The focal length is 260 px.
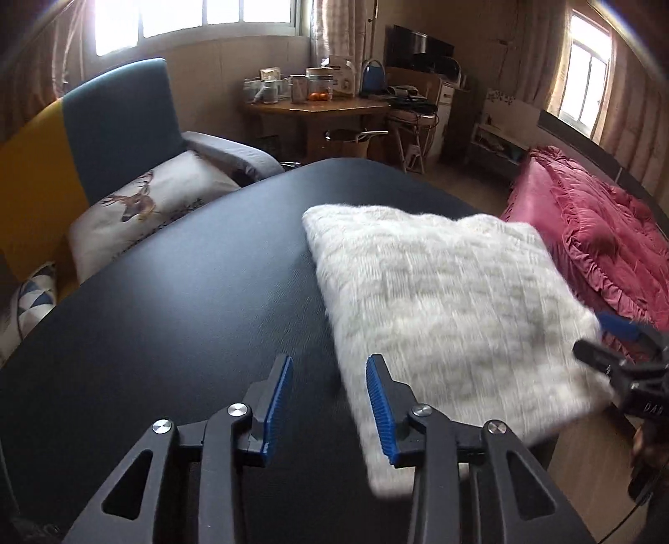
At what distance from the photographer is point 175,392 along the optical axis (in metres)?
0.192

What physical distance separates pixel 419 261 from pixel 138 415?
28.5 cm

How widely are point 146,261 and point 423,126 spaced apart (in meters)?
1.696

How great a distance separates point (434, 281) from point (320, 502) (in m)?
0.188

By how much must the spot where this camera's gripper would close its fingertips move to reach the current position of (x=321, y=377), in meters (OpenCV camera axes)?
(-0.008, 0.038, 0.083)

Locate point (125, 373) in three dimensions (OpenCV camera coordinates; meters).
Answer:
(-0.213, 0.084, 0.194)

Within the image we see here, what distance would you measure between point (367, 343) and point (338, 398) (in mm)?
74

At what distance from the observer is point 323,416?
191 millimetres

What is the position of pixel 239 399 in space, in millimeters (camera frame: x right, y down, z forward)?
(-78, 91, 197)

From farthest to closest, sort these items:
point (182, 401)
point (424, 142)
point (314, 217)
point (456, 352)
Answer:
point (424, 142) → point (314, 217) → point (182, 401) → point (456, 352)

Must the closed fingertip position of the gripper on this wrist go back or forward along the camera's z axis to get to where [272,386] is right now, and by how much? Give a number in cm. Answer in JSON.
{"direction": "back", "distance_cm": 4.1}

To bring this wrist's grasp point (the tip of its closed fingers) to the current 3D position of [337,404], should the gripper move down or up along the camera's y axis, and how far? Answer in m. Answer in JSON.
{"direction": "down", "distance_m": 0.057}

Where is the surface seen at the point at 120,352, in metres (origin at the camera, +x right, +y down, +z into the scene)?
(-0.232, 0.066, 0.208)

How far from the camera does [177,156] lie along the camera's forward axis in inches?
25.04

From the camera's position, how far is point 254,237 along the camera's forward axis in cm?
32.8

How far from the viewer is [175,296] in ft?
0.852

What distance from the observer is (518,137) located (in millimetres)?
1694

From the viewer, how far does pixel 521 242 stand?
0.693 ft

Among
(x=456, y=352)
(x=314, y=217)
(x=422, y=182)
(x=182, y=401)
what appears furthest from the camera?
(x=422, y=182)

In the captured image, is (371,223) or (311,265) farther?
(311,265)

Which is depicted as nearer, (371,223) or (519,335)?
(519,335)

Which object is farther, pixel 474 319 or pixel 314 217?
pixel 314 217

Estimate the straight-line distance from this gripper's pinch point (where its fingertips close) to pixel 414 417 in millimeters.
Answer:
64

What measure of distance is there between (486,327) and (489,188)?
2.250 m

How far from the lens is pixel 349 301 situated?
0.176 m

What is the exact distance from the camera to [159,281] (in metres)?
0.273

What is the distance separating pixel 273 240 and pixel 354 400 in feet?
0.776
